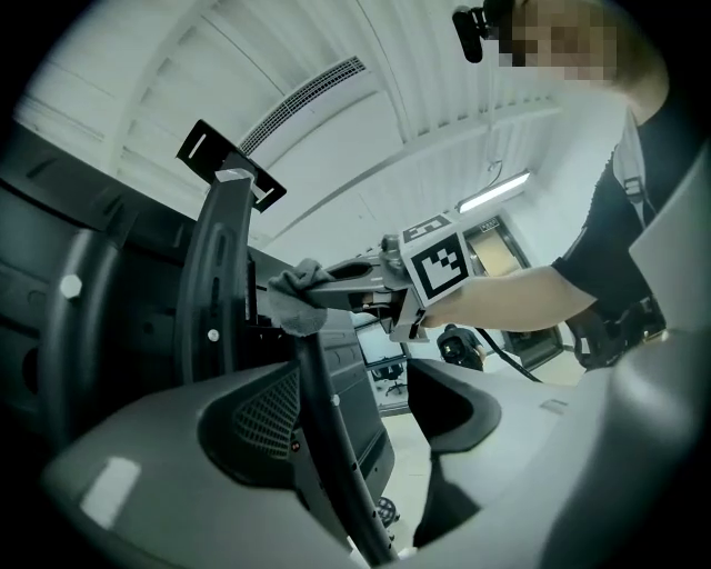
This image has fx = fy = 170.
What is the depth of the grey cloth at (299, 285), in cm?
19.7
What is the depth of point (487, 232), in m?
2.57
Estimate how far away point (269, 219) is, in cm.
136.2
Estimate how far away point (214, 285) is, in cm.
15.0
